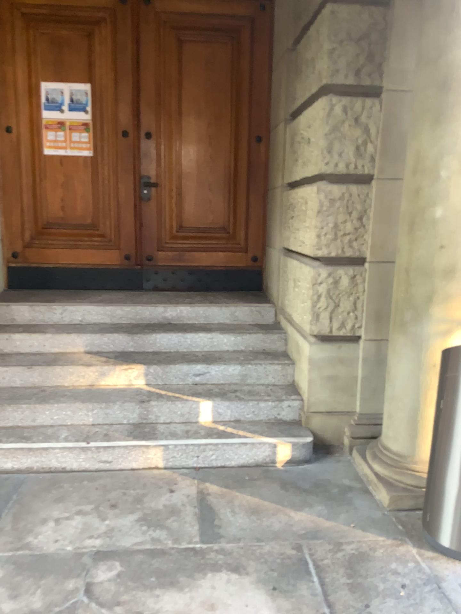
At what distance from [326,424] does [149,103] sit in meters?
3.16

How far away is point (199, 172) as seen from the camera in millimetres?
4660

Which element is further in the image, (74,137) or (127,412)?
(74,137)

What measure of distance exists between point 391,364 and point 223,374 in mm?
1289

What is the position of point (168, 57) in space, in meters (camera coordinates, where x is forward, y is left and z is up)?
(4.45, 0.54, 2.15)

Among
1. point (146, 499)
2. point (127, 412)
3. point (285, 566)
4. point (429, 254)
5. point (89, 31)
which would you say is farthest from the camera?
point (89, 31)

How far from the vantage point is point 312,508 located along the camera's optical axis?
266 cm

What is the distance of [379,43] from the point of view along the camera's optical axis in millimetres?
2988

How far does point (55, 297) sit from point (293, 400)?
2.28 meters

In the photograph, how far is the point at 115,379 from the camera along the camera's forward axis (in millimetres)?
3557

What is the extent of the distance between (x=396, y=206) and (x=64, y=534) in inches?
102

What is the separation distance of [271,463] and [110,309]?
6.43ft

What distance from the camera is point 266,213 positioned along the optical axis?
15.4 ft

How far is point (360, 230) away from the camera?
3.17 metres

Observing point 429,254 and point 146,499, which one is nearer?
point 429,254

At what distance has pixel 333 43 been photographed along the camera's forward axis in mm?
3082

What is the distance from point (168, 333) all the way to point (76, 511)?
1671mm

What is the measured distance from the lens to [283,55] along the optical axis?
13.6 feet

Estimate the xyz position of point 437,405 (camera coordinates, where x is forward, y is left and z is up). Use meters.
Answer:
(2.36, -0.97, -0.49)

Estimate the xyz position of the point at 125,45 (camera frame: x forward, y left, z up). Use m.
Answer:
(4.40, 0.92, 2.24)

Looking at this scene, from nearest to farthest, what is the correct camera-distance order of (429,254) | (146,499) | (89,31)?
(429,254) → (146,499) → (89,31)

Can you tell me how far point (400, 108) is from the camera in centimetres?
294

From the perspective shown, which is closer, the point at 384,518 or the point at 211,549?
the point at 211,549
